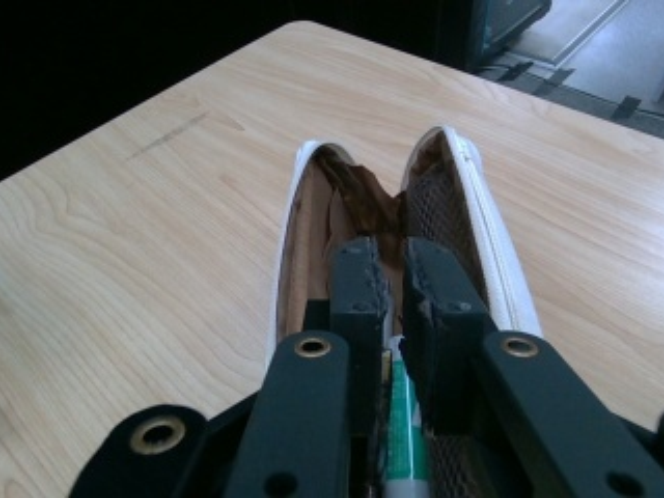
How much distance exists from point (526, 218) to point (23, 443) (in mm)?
339

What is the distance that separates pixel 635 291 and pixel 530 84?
143.3 centimetres

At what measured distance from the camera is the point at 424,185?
0.235 meters

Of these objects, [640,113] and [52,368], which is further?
[640,113]

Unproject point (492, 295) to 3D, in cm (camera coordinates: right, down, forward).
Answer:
(5.3, 1.5, 14.7)

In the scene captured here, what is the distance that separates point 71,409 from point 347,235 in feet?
0.620

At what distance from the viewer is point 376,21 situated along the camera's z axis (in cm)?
130.1

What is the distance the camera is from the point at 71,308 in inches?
12.32

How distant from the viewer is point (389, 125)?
40.0 centimetres

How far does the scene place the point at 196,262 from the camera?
325mm

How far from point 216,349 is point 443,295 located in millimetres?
224

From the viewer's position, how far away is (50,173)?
1.357ft

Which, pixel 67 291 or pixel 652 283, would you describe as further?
pixel 67 291

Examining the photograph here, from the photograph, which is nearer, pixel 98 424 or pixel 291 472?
pixel 291 472

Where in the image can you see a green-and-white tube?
[401, 428]

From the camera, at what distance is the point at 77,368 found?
282 millimetres

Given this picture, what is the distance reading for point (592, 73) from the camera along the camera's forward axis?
148.6 cm

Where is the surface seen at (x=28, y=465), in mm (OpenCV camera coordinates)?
(-163, 117, 248)
